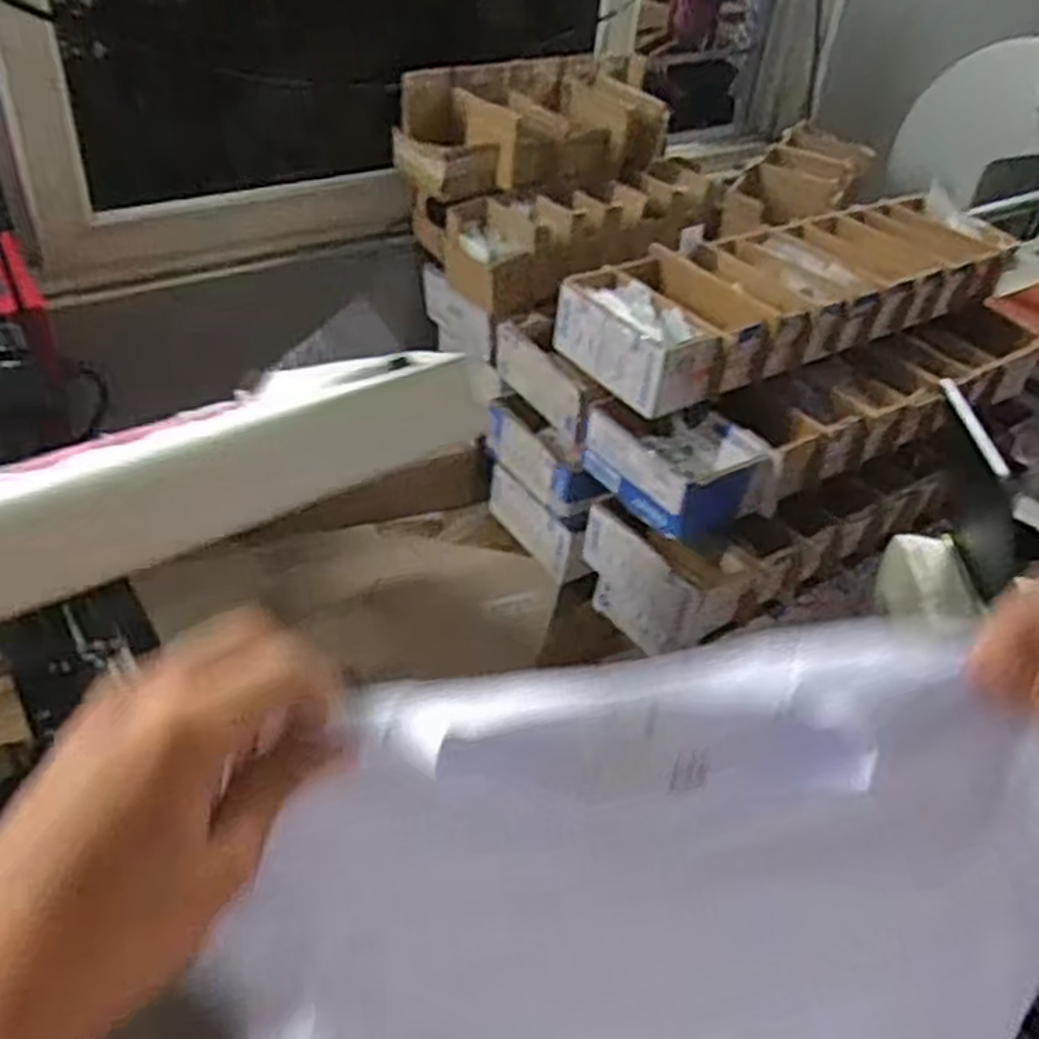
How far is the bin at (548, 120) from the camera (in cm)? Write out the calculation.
Opposite edges: (392, 141), (669, 114)
True size ≈ 32.7 cm
Size in pixels = √((669 − 392)² + (141 − 114)²) = 278 px
Focal length ≈ 910 px
Distance = focal length × true size ÷ size in pixels = 910 × 32.7 ÷ 278 = 107.0 cm
